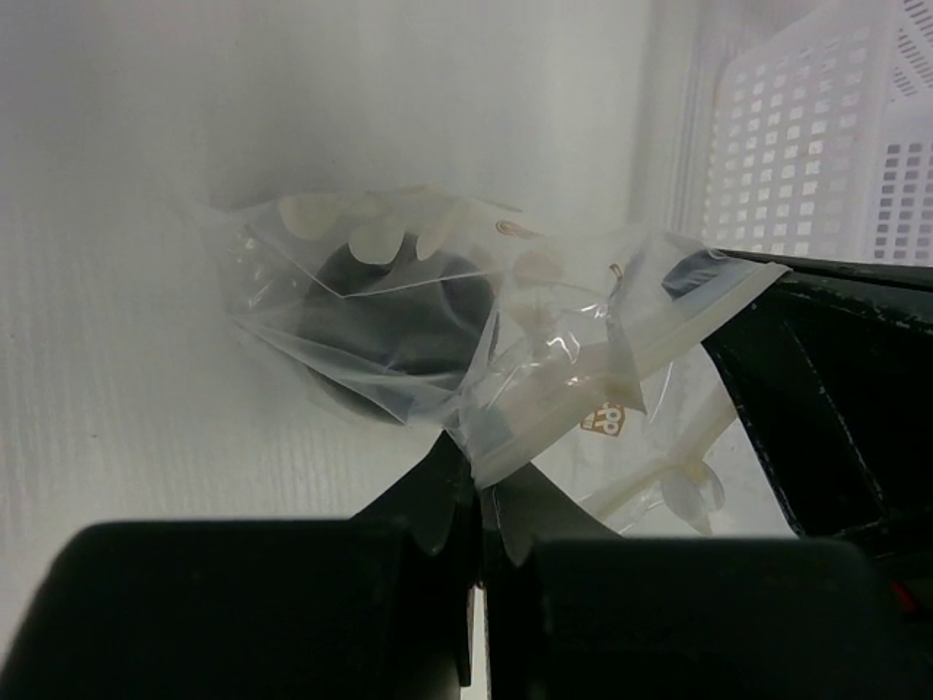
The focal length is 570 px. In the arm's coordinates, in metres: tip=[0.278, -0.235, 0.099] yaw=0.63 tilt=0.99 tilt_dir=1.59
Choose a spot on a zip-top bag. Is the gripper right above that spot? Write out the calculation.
Zip-top bag: pixel (365, 314)
Going straight down, the gripper lands at: (330, 382)
Offset right in the image ≈ 0.015 m
Offset up in the image ≈ 0.025 m
Image right, in the arm's axes = (cos(yaw), sin(yaw)) = (cos(0.63), sin(0.63)) = (0.808, 0.589)
Image up, in the arm's axes = (-sin(yaw), cos(yaw)) = (-0.589, 0.808)
Move = offset right × image right + offset up × image up = 0.015 × (0.808, 0.589) + 0.025 × (-0.589, 0.808) = (-0.003, 0.029) m
Goal = tip + move = (0.278, -0.235) + (-0.003, 0.029) = (0.275, -0.206) m
Length of the move = √((-0.003)² + 0.029²) = 0.029 m
Lined up (within 0.02 m)? 0.029 ≥ 0.02, so no
